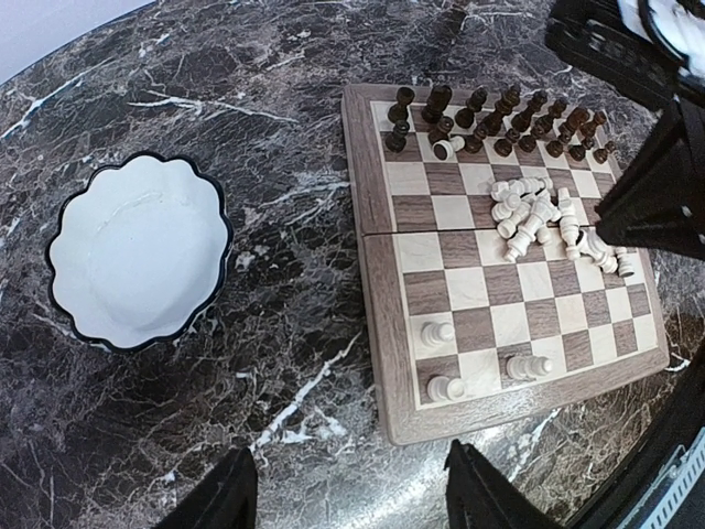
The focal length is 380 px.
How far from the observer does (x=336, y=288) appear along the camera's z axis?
0.27 metres

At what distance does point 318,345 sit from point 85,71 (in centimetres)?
38.4

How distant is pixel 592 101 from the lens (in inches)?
15.01

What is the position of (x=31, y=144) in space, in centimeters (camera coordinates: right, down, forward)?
(-31.7, -12.3, 28.0)

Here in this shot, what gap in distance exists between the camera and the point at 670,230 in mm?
140

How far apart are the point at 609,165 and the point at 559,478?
0.31 m

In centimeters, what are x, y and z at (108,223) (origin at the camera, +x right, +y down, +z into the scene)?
(-18.4, -3.4, 25.7)

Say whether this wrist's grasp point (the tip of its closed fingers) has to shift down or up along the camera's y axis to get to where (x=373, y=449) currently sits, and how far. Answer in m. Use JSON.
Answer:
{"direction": "down", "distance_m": 0.073}

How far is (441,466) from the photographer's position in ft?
0.79

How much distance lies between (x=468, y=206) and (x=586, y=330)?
141 millimetres

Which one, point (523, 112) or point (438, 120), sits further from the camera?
point (523, 112)

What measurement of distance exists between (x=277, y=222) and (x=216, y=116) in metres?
0.12

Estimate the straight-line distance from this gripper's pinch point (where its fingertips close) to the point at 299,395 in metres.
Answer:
0.16

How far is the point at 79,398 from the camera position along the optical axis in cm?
22.5

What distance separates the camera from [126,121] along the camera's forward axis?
0.30m

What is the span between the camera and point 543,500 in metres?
0.24

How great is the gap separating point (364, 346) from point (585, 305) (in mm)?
185

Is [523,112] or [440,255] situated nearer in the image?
[440,255]

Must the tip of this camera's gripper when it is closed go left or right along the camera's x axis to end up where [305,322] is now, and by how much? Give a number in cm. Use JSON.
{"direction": "left", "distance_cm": 2.9}

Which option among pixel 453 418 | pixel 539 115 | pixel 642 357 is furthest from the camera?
pixel 539 115

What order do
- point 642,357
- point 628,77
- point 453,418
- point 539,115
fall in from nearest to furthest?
1. point 628,77
2. point 453,418
3. point 642,357
4. point 539,115

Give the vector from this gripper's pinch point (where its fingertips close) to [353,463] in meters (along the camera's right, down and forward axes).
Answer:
(0.005, 0.082, 0.145)

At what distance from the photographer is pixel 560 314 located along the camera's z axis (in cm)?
26.0

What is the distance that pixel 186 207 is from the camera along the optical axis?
268mm

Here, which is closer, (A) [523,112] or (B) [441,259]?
(B) [441,259]

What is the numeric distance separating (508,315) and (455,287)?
4.6 centimetres

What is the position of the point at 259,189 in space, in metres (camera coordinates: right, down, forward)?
(-0.066, -0.061, 0.290)
